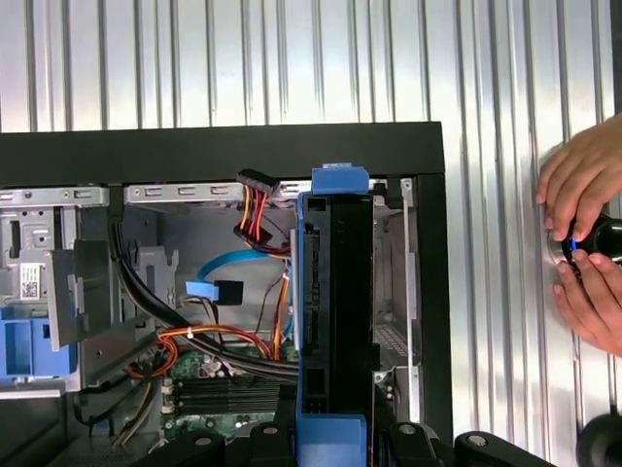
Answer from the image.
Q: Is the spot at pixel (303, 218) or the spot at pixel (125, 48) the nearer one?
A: the spot at pixel (303, 218)
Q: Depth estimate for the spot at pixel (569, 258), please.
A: 41.3 centimeters
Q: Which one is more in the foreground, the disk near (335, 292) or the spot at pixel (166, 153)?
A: the disk near (335, 292)
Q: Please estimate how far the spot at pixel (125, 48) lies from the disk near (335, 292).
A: 43.8 centimeters
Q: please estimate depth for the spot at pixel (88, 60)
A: 42.8 centimeters
